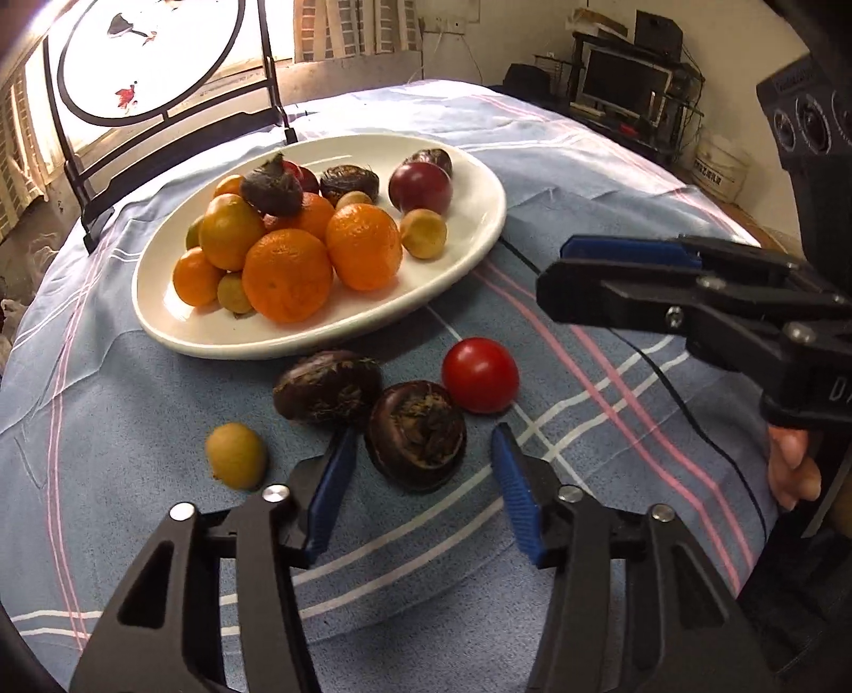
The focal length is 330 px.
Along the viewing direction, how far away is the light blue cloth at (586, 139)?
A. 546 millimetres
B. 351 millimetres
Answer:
B
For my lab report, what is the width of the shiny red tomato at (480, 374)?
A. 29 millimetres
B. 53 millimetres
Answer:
A
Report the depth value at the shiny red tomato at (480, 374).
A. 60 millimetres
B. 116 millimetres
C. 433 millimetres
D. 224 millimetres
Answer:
B
